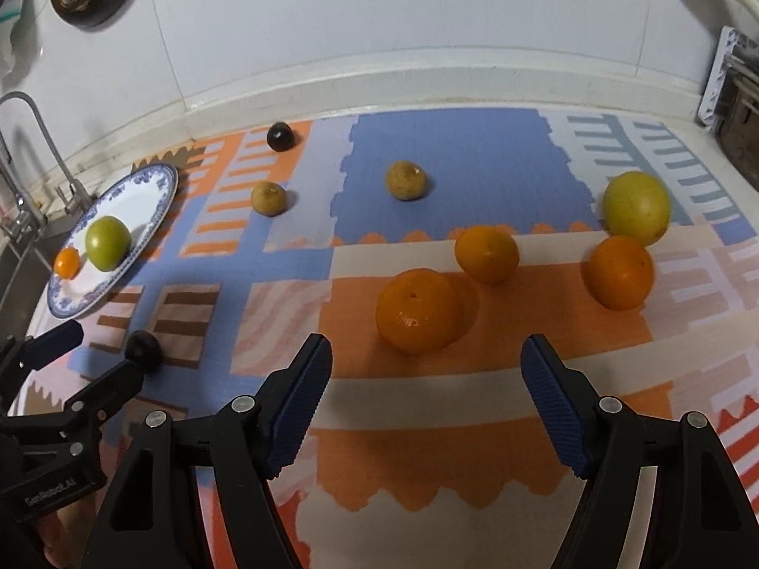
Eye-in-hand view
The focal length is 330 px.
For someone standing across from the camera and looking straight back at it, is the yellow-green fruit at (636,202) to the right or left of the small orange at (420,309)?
left
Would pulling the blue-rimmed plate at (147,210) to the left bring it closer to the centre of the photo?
no
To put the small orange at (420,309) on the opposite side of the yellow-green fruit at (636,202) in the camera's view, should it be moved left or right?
right
